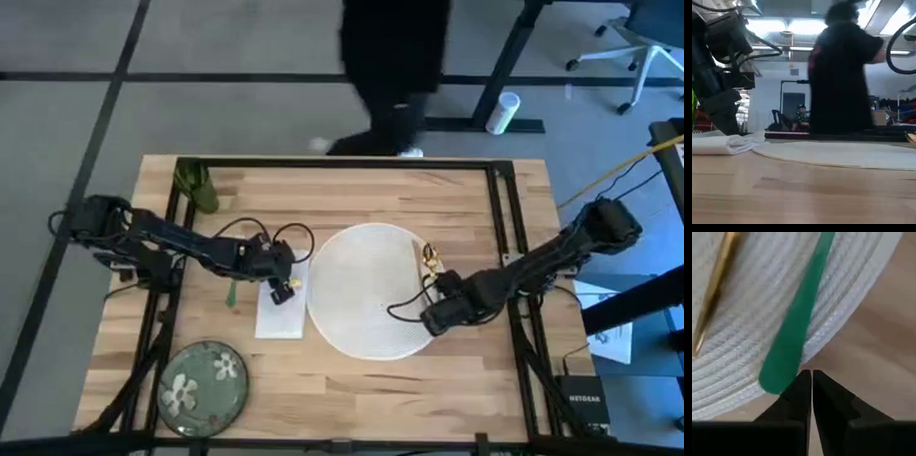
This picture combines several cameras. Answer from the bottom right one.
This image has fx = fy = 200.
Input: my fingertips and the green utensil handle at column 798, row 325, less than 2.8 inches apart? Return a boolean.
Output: True
